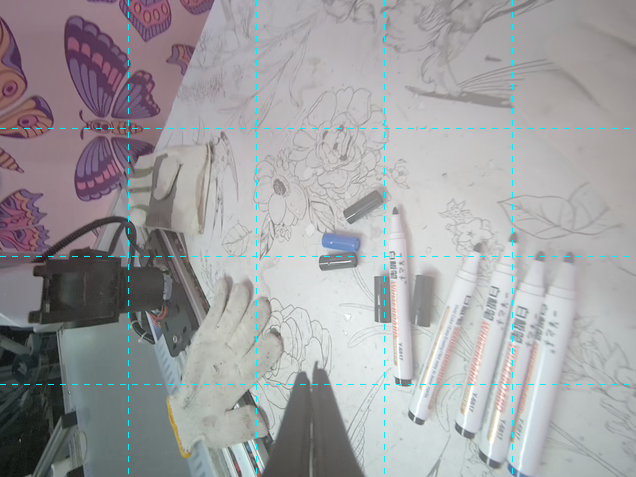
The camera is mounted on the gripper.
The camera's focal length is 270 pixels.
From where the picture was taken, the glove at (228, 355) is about 0.330 m away.
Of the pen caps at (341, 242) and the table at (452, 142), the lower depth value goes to the table.
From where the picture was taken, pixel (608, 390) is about 0.157 m away.
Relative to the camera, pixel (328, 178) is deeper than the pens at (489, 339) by 0.094 m.
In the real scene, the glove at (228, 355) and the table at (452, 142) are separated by 0.316 m, point to point.
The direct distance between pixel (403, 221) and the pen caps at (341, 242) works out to 0.055 m.
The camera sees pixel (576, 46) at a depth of 0.166 m.
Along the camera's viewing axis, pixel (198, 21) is 0.495 m out.
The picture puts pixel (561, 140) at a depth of 0.170 m.
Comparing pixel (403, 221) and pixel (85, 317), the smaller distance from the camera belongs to pixel (403, 221).
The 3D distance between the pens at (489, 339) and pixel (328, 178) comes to 0.179 m.
